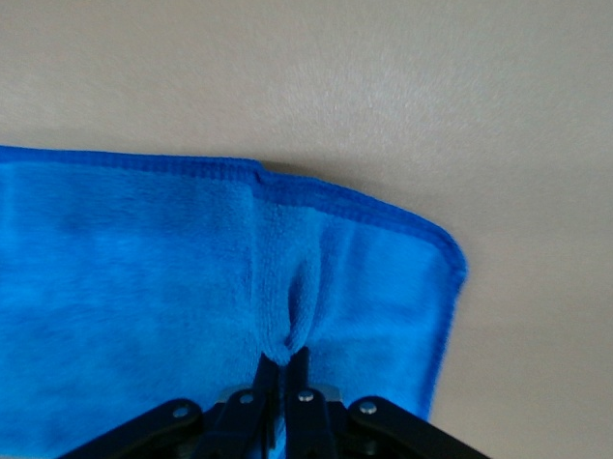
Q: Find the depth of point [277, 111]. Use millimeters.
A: Maybe 149 mm.
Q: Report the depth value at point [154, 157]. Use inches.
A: I'd say 6.0 in.
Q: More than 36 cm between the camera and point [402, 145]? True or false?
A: False.
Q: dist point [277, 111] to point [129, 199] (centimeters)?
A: The distance is about 7.0 cm.
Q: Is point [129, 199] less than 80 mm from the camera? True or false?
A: False.
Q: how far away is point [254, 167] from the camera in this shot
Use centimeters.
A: Roughly 14.9 cm from the viewpoint.
